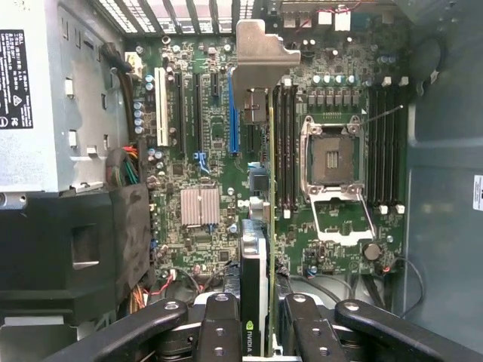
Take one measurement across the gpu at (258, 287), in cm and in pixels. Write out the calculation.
Real size: about 1.2 cm
Endpoints: (240, 287), (268, 287)
Apparent size = 268 - 240 = 28 px
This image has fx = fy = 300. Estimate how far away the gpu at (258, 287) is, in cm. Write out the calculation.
Depth = focal length * real size / apparent size = 300 * 1.2 / 28 = 12.9 cm
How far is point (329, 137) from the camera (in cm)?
34.9
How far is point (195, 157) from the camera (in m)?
0.335
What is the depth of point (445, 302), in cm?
29.4
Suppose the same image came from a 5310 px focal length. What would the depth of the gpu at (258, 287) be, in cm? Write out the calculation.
Depth = focal length * real size / apparent size = 5310 * 1.2 / 28 = 227.6 cm
